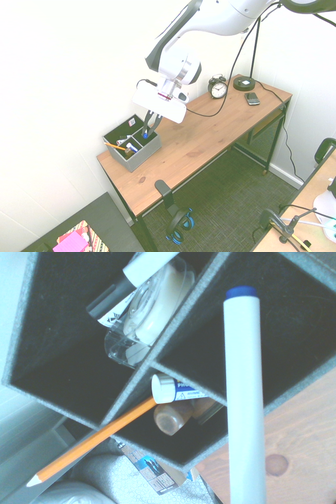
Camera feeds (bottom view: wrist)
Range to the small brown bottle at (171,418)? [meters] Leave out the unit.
0.217
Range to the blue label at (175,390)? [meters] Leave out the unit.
0.198
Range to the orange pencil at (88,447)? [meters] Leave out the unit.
0.206
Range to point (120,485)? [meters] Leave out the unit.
1.048
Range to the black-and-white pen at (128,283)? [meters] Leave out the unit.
0.198
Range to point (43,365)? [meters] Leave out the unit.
0.239
